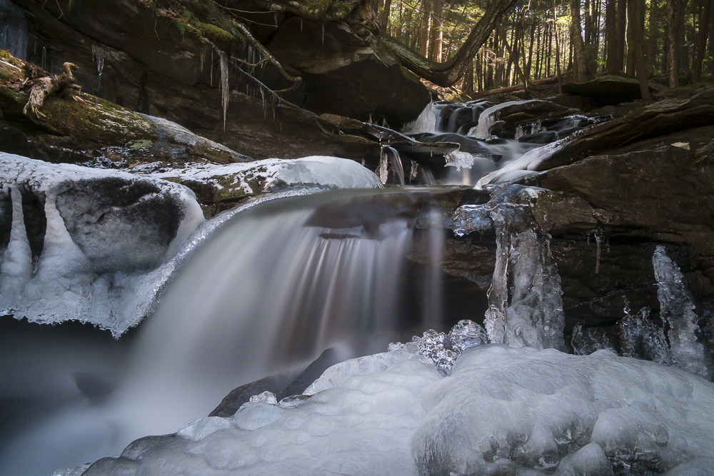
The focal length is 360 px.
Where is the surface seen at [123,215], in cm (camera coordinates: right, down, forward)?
(-210, -20, 325)

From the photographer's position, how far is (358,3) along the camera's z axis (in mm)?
8016

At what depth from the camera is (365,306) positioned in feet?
10.9

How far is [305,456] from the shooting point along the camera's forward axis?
60.9 inches

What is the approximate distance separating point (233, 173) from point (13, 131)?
214 cm

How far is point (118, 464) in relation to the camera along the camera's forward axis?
147 centimetres

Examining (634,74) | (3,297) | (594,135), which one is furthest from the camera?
(634,74)

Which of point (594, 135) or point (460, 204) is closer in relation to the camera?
point (460, 204)

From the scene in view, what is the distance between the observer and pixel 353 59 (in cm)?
819

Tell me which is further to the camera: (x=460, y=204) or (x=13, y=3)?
(x=13, y=3)

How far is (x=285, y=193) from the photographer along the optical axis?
15.1ft

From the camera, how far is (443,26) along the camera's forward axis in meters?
14.5

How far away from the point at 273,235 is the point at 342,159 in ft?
8.25

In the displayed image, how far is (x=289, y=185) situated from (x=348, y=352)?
249 centimetres

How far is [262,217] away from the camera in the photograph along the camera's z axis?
4.00 m

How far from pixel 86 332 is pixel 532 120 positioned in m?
9.93

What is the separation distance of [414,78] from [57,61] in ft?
24.0

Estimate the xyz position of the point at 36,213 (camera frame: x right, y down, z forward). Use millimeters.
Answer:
(-2589, -196, 2914)

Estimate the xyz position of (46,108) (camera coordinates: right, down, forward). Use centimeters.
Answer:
(-345, -144, 401)

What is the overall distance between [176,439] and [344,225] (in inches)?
92.3

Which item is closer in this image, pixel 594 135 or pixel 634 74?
pixel 594 135

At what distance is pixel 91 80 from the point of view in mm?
6172

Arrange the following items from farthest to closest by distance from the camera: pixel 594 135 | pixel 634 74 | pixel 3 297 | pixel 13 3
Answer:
1. pixel 634 74
2. pixel 13 3
3. pixel 594 135
4. pixel 3 297
